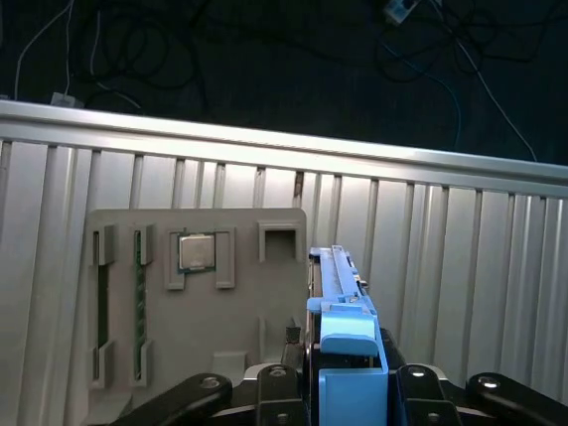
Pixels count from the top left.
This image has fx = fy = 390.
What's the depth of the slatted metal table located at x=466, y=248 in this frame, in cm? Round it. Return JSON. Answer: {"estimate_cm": 43}
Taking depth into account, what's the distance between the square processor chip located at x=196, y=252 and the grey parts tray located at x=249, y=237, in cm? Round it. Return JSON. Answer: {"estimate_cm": 5}
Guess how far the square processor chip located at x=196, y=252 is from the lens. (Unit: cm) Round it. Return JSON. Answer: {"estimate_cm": 38}
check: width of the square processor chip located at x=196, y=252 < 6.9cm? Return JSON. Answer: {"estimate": true}
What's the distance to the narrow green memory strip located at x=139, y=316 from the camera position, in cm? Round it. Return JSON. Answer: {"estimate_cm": 36}
